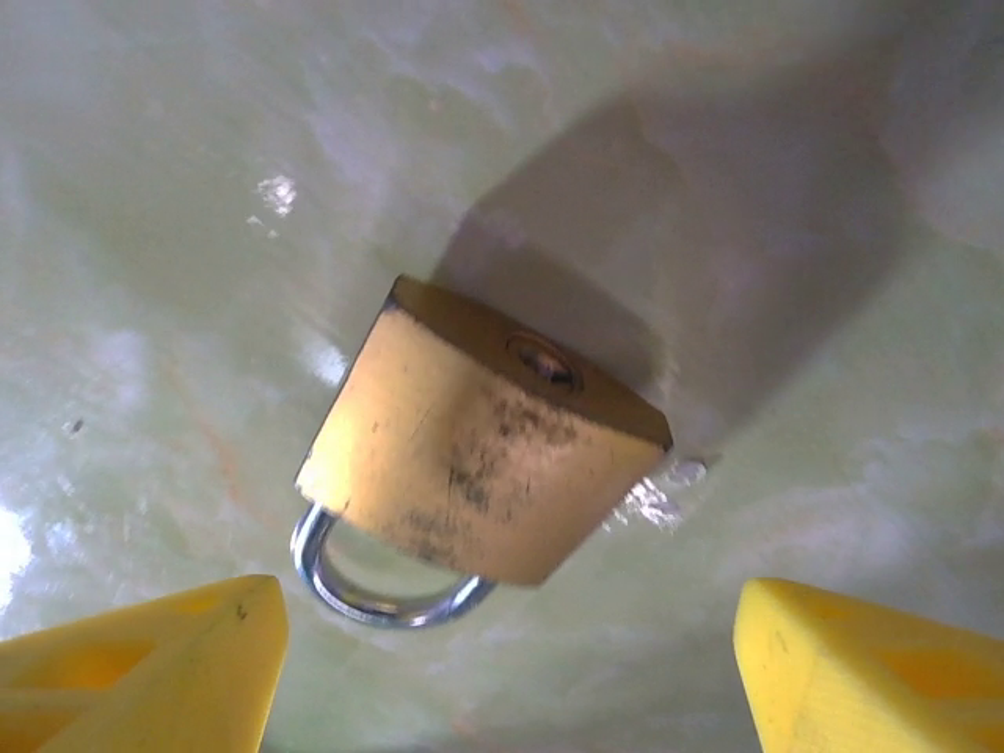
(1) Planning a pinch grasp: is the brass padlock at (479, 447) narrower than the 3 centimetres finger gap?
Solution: no
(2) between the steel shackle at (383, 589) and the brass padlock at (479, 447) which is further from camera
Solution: the steel shackle
